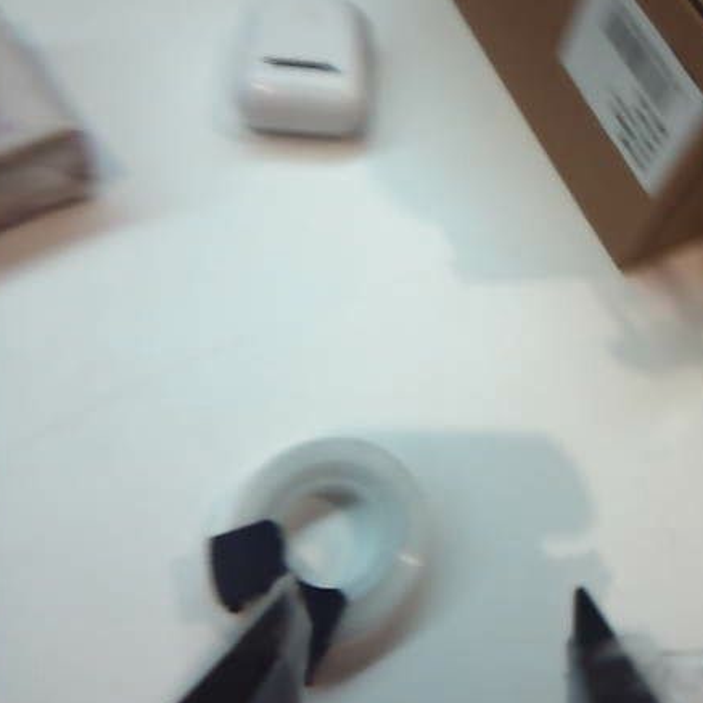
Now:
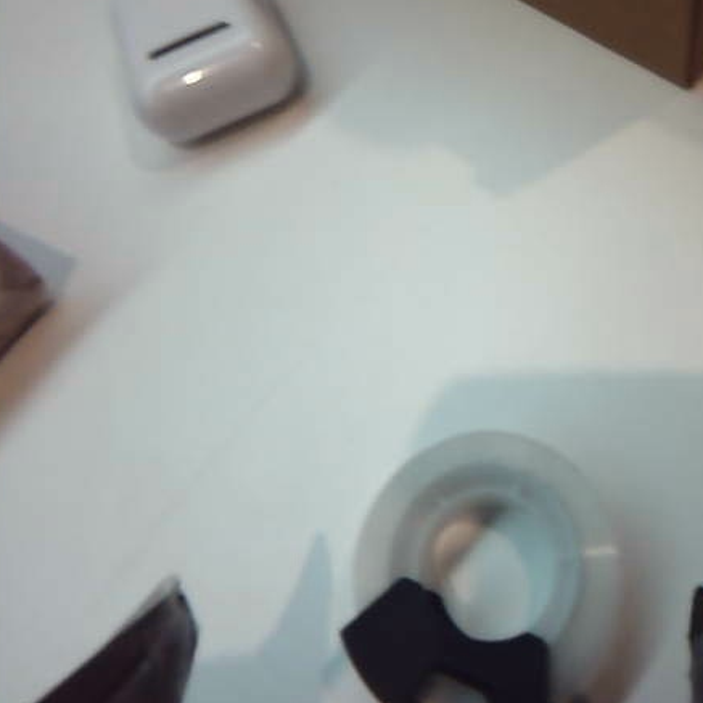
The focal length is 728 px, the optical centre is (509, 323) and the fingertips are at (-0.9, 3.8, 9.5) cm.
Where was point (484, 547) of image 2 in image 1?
[330, 521]
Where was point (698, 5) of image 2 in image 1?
[653, 231]
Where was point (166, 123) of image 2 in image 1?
[250, 109]
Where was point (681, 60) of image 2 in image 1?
[626, 255]
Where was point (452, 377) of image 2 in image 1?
[365, 398]
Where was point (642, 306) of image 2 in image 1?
[521, 402]
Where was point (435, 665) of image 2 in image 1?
[263, 587]
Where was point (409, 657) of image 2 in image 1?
[248, 574]
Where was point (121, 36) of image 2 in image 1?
[248, 33]
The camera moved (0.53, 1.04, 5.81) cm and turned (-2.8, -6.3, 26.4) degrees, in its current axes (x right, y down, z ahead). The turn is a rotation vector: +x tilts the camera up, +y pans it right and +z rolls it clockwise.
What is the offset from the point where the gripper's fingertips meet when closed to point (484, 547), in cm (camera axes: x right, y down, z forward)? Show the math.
In image 1: (330, 521)
Lens distortion: small
Corrected for the turn = (330, 521) rotated by (2.8, 6.3, -26.4) degrees = (507, 521)
Disparity in y = 521 − 547 = -26 px
Pixels from centre = 521 − 323 = 198 px
Depth = (focal length × move down − pixels from centre × move ahead) / disparity = (728 × 1.04 − 198 × 5.81) / (-26) = (757.12 − 1150.38) / (-26) = -393.26 / (-26) = 15.1 cm
Right of the camera = (x − centre x) × depth / focal length = (484 − 509) × 15.1 / 728 = -0.5 cm
Down from the camera = (y − centre y) × depth / focal length = (547 − 323) × 15.1 / 728 = 4.6 cm
From the fingertips = (right, down, depth) − fingertips = (-0.5, 4.6, 15.1) − (-0.9, 3.8, 9.5) = (0.4, 0.8, 5.6) cm
If I closed now, would that point be between the fingertips? no
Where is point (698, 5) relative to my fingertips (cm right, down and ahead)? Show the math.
In image 1: (653, 231)
Lens distortion: small
Corrected for the turn = (653, 231) rotated by (2.8, 6.3, -26.4) degrees = (670, 118)
Disparity in y = 118 − 5 = 113 px
Pixels from centre = 118 − 323 = -205 px
Depth = (focal length × move down − pixels from centre × move ahead) / disparity = (728 × 1.04 − (-205) × 5.81) / 113 = (757.12 − (-1191.05)) / 113 = 1948.17 / 113 = 17.2 cm
Right of the camera = (x − centre x) × depth / focal length = (698 − 509) × 17.2 / 728 = 4.5 cm
Down from the camera = (y − centre y) × depth / focal length = (5 − 323) × 17.2 / 728 = -7.5 cm
From the fingertips = (right, down, depth) − fingertips = (4.5, -7.5, 17.2) − (-0.9, 3.8, 9.5) = (5.4, -11.3, 7.7) cm
If I closed now, would that point be between the fingertips? no
